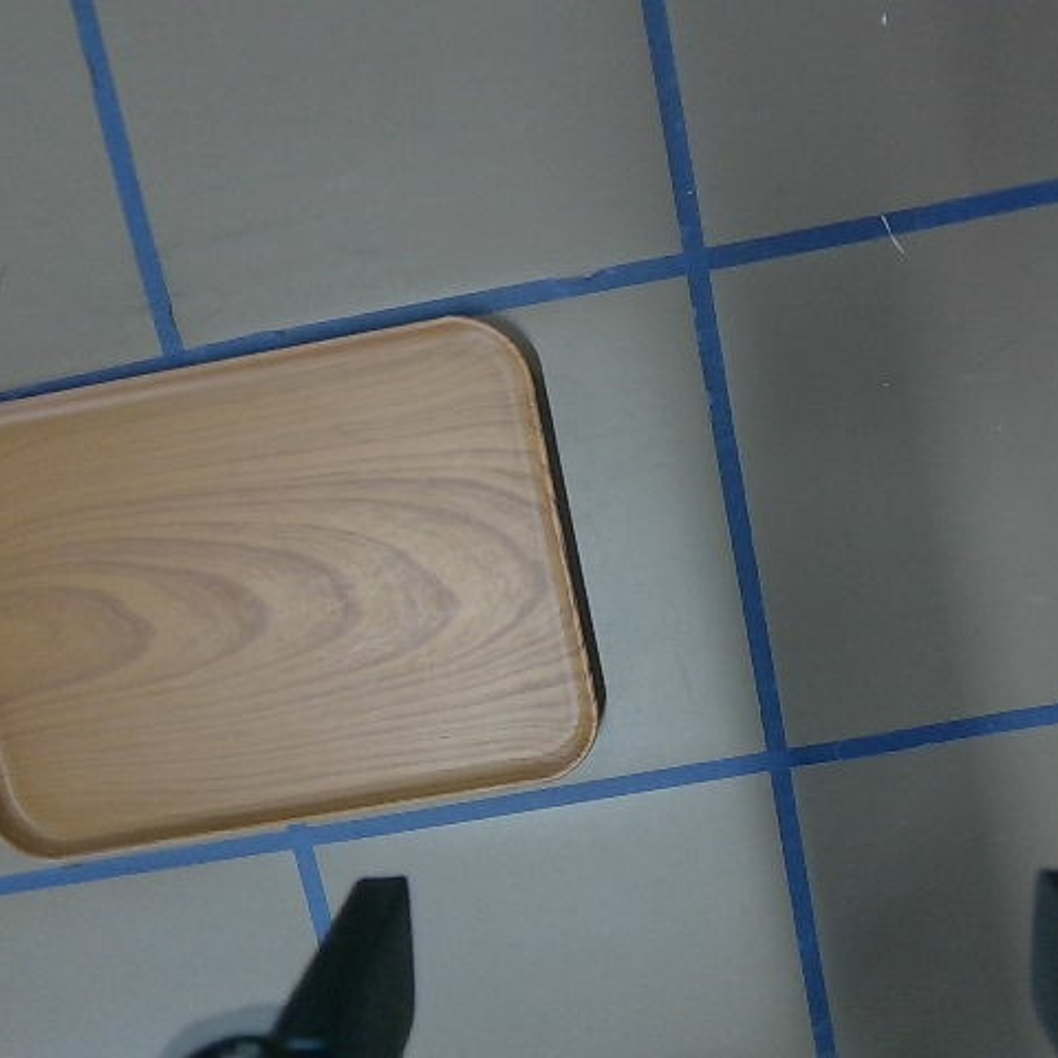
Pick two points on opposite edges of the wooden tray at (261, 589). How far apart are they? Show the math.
Real span ≈ 22.4 cm
Edge pixels: (207, 366), (290, 817)
Apparent span = √((290 − 207)² + (817 − 366)²) = 459 px
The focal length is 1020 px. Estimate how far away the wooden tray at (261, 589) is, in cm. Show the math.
Distance = focal length × real span ÷ apparent span = 1020 × 22.4 ÷ 459 = 49.8 cm
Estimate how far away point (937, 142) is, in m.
0.44
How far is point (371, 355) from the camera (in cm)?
46.4
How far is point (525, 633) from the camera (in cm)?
48.7
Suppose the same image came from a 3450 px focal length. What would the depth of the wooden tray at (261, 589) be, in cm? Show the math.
Distance = focal length × real span ÷ apparent span = 3450 × 22.4 ÷ 459 = 168.4 cm
